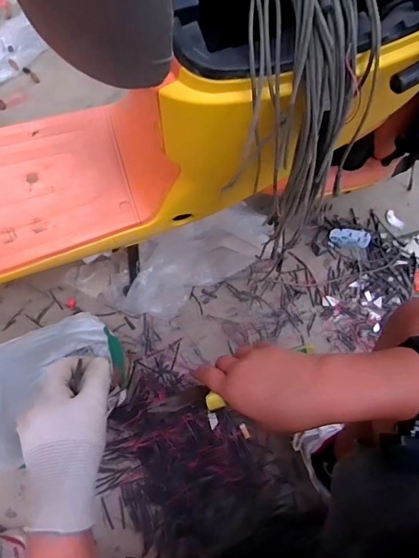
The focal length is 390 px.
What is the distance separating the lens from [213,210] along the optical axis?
2.246 feet

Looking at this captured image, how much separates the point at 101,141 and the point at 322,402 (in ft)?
1.869

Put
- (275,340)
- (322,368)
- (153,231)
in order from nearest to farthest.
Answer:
(322,368)
(153,231)
(275,340)

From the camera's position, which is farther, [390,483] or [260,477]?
[260,477]

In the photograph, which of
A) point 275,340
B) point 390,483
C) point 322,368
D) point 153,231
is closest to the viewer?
point 322,368

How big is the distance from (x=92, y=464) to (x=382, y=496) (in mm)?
329

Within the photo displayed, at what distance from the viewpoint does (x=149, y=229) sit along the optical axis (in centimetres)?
70.4

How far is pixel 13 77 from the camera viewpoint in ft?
3.635

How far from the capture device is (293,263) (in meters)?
0.946

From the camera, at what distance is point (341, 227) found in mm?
1002

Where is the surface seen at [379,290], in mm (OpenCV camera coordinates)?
(387, 28, 930)

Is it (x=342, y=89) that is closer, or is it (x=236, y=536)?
(x=342, y=89)

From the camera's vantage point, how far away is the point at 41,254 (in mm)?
668

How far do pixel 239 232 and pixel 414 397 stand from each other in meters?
0.638

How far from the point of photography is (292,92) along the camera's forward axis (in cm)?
37.6

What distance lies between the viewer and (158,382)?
82.5cm

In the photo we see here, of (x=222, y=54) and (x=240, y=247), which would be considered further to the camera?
(x=240, y=247)

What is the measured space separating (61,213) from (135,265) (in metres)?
0.221

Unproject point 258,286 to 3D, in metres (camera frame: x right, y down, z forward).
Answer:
(0.111, 0.018, 0.918)

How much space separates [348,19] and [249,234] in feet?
1.900

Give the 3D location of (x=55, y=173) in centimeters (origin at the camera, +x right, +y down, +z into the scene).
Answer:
(-27.4, -18.6, 67.8)

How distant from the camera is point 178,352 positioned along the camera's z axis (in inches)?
33.64

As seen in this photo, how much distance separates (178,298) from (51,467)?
1.970ft
